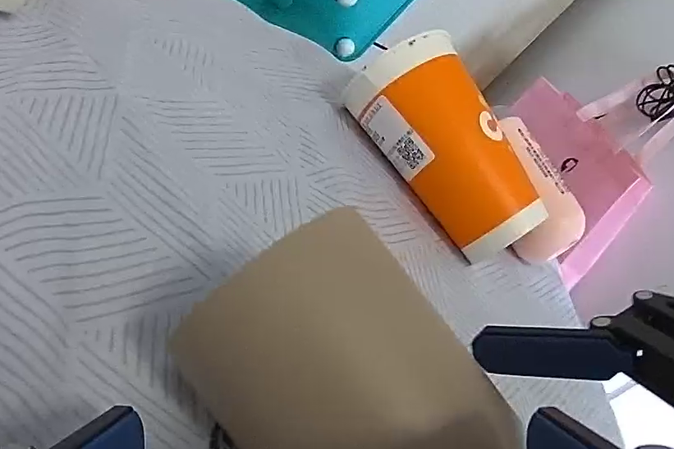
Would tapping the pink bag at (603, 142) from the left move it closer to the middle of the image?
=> no
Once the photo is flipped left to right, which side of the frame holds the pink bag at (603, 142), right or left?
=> left
